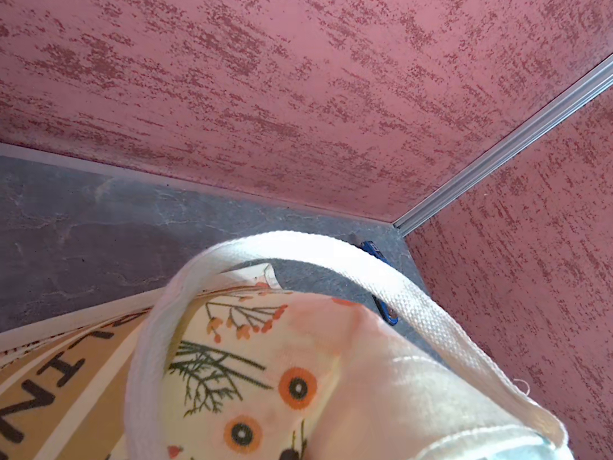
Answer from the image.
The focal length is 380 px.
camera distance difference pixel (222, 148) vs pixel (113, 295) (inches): 6.0
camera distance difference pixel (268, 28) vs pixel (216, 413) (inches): 11.7
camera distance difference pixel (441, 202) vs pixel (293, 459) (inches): 33.1
